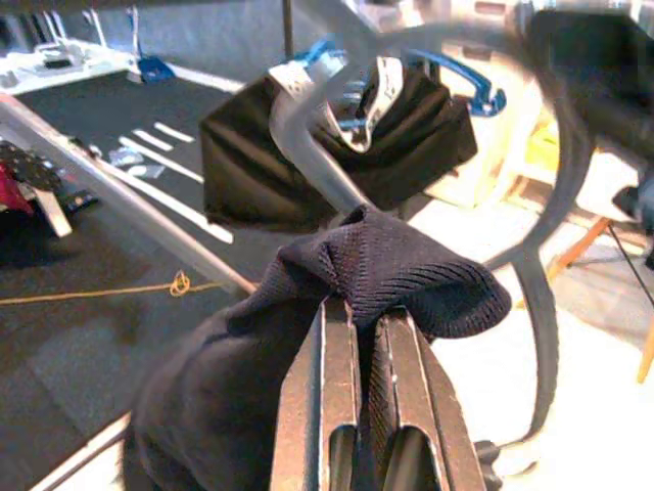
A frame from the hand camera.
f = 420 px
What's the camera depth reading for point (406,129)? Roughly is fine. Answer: 607 millimetres
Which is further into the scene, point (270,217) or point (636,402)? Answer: point (636,402)
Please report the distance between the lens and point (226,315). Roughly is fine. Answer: 137 millimetres
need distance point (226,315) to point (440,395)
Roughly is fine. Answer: 84 millimetres
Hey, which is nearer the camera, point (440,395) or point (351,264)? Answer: point (440,395)
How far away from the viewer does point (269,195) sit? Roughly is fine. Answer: 616 millimetres
